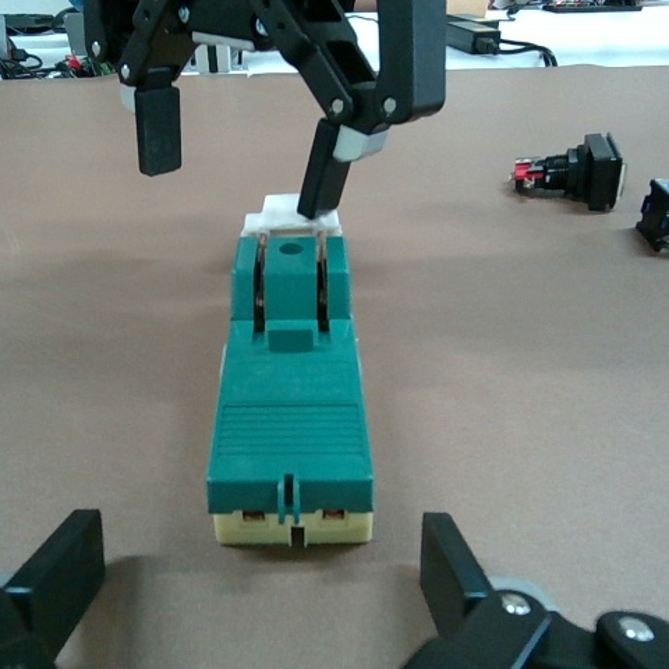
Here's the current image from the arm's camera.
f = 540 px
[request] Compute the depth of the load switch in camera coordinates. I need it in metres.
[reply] 0.155
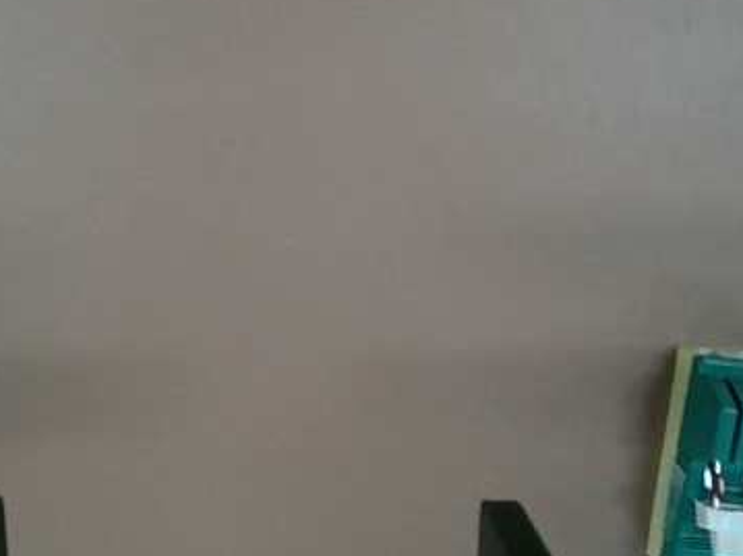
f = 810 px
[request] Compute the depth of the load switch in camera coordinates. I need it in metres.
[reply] 0.399
